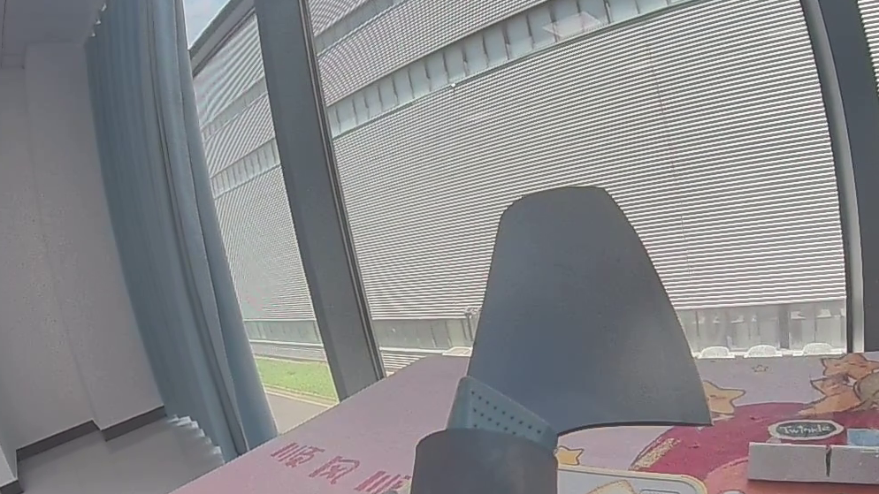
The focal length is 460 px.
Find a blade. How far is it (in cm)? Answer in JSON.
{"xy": [580, 337], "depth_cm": 11.6}
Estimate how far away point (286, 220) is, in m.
1.765
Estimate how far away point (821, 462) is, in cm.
27.5
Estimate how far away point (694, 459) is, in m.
0.355
